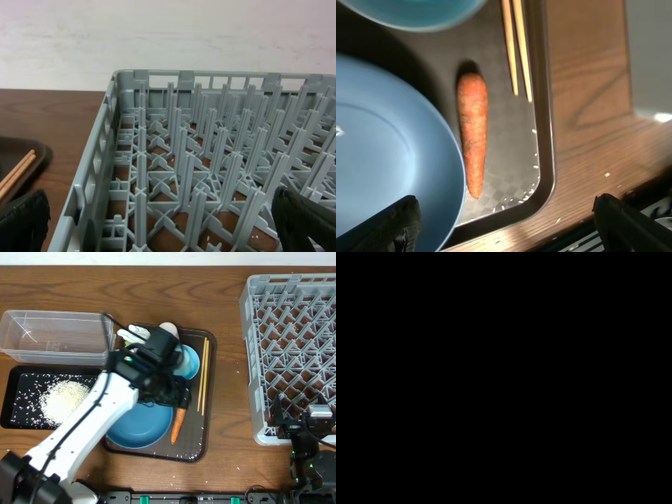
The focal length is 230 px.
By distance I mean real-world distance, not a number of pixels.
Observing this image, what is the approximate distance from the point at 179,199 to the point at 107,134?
0.126m

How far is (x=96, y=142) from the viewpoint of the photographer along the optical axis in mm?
241

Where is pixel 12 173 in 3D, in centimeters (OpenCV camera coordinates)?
(-22.0, 6.8, 30.8)

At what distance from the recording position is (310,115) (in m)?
0.360

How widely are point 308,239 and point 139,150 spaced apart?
22.8 centimetres

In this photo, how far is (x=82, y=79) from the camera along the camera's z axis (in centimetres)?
57.9

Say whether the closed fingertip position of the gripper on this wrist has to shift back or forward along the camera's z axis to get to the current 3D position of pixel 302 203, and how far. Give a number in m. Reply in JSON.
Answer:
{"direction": "back", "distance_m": 0.017}

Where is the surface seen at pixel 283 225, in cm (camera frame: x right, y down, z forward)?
(4.2, 3.6, 8.5)

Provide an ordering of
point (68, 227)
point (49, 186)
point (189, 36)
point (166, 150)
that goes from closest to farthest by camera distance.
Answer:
1. point (68, 227)
2. point (49, 186)
3. point (166, 150)
4. point (189, 36)

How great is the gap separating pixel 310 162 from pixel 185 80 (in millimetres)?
264

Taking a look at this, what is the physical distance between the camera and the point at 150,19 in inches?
20.49

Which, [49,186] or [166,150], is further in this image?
[166,150]

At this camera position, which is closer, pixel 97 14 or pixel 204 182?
pixel 204 182

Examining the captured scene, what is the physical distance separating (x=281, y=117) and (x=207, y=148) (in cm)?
12.7

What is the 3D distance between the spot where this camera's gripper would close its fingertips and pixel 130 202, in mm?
194

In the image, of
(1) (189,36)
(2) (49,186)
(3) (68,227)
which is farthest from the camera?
(1) (189,36)

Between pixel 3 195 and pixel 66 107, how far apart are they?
26.6 centimetres

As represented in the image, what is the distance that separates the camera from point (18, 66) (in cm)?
55.1

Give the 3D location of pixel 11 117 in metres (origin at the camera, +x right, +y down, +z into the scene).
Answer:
(-0.329, -0.018, 0.457)

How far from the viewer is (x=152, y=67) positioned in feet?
1.889

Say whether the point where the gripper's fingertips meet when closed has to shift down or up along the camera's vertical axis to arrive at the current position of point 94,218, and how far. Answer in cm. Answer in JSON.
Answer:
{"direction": "down", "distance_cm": 5.5}

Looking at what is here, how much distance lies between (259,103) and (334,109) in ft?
0.550

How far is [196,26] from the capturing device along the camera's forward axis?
53.3cm

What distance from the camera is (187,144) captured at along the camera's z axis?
1.314 feet

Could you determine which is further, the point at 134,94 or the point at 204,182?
the point at 134,94

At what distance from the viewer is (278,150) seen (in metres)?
0.410

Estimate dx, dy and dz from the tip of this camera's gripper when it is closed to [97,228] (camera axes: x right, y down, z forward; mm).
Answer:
(-65, 69, 130)
